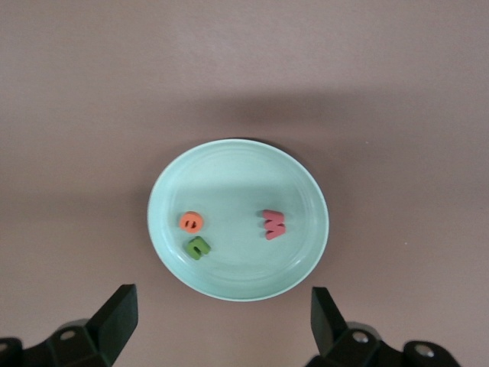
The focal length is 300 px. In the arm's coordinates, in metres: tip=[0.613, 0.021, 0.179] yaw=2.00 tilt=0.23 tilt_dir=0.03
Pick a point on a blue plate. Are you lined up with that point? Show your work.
Blue plate: at (230, 180)
Spot straight below the gripper: (248, 187)
Gap right in the picture ≈ -0.020 m
Gap up in the picture ≈ 0.008 m
Picture right, in the arm's axes = (cos(yaw), sin(yaw)) = (cos(2.00), sin(2.00)) = (-0.416, 0.909)
Picture up, in the arm's axes = (-sin(yaw), cos(yaw)) = (-0.909, -0.416)
Move = gap right * picture right + gap up * picture up = -0.020 * (-0.416, 0.909) + 0.008 * (-0.909, -0.416) = (0.001, -0.022) m
New position = tip + move = (0.613, 0.021) + (0.001, -0.022) = (0.614, -0.001) m
Distance to move = sqrt(0.001^2 + (-0.022)^2) = 0.022 m
Lined up (within 0.02 m)? 0.022 >= 0.02, so no
